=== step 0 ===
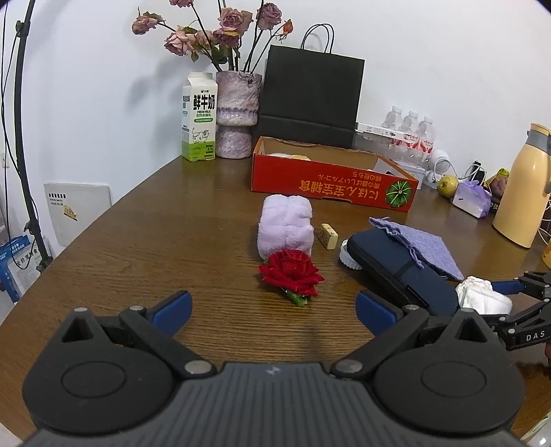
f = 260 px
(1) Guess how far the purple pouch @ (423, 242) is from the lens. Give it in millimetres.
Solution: About 317 millimeters
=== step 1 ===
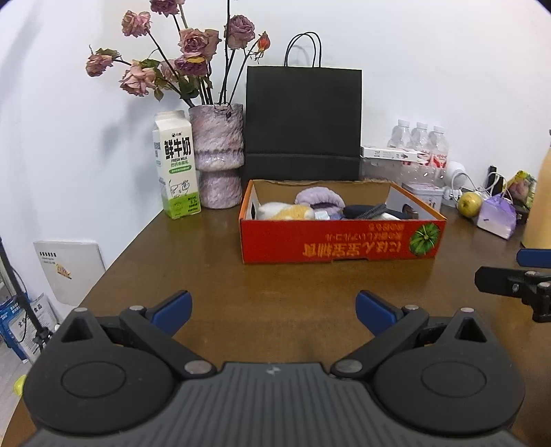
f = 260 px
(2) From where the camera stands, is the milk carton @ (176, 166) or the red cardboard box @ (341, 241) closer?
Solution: The red cardboard box
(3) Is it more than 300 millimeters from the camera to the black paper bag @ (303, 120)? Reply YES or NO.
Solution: YES
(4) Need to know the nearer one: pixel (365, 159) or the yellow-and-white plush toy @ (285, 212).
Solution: The yellow-and-white plush toy @ (285, 212)
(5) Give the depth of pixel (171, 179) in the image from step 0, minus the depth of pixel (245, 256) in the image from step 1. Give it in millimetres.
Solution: 120 millimeters
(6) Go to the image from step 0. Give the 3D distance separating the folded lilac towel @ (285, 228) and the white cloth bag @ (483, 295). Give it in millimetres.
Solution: About 240 millimeters
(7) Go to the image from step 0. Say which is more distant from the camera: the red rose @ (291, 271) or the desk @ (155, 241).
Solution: The desk
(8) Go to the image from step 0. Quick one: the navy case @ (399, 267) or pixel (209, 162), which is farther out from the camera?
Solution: Pixel (209, 162)
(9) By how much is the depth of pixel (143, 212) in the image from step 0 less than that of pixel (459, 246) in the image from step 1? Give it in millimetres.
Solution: 56 millimeters
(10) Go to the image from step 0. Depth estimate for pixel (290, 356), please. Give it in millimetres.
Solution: About 181 millimeters
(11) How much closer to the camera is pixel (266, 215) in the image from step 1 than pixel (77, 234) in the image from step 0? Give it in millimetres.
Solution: 473 millimeters
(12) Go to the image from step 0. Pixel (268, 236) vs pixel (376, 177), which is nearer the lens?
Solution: Pixel (268, 236)
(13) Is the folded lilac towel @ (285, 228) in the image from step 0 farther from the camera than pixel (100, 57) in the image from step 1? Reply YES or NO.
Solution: NO
